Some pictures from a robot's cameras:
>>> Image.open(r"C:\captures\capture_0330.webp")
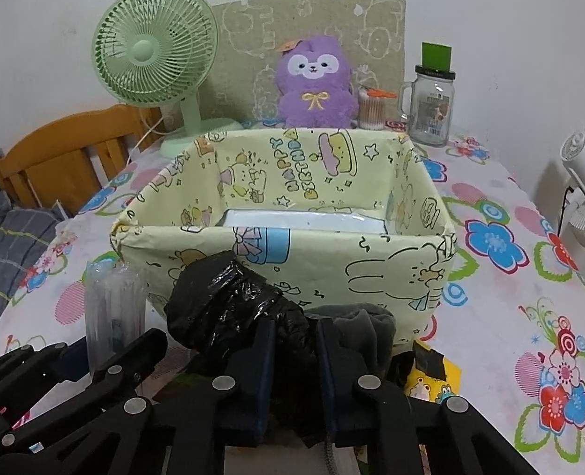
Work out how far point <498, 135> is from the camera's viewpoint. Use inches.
roughly 20.8 inches

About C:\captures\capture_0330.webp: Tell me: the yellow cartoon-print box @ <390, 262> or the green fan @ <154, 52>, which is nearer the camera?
the yellow cartoon-print box

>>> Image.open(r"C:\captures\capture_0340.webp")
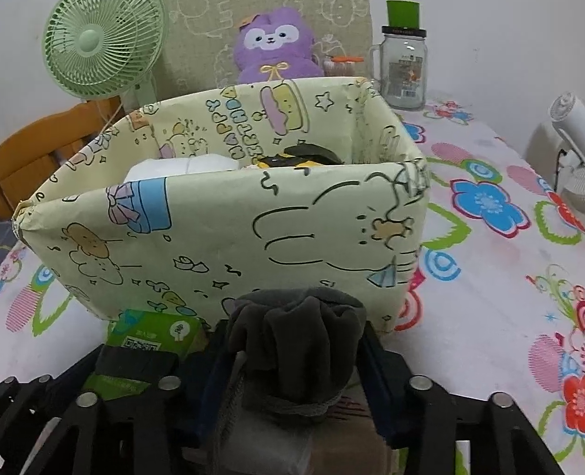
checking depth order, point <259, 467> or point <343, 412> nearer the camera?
point <259, 467>

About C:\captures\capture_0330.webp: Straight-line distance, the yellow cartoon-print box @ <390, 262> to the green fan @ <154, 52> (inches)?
roughly 16.5 inches

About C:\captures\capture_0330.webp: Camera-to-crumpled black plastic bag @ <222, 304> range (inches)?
roughly 4.9 inches

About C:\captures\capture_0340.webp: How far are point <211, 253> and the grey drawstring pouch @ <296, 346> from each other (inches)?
roughly 1.7 inches

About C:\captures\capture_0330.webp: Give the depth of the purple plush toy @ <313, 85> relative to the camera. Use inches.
roughly 17.2 inches

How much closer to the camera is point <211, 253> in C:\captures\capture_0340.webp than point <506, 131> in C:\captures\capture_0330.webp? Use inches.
16.3 inches

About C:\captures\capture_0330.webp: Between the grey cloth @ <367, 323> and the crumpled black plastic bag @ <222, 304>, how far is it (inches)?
roughly 2.6 inches

